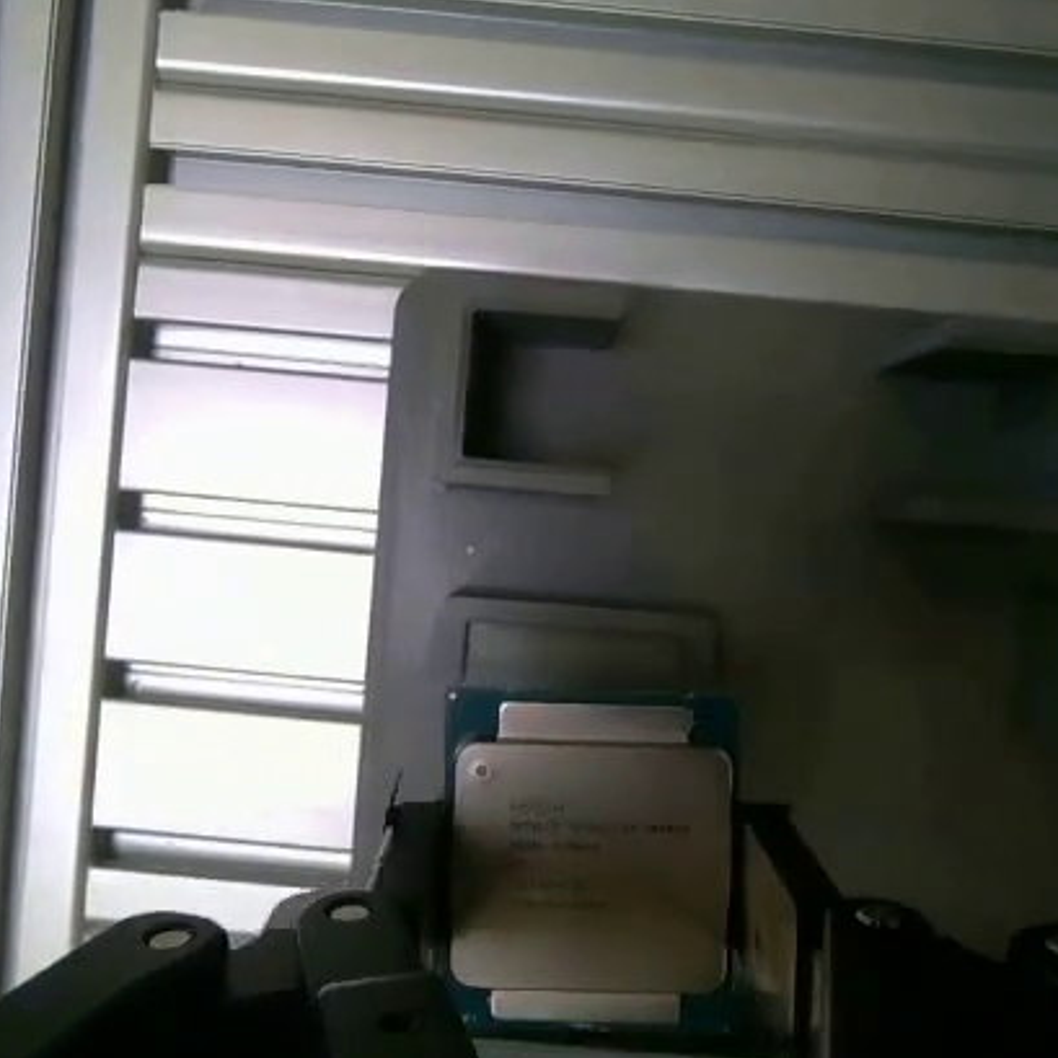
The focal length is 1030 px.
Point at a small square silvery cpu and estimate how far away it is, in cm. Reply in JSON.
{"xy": [591, 826], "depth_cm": 15.4}
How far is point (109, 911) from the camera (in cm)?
23.9
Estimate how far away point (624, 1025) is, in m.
0.156
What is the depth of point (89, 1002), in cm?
9.1
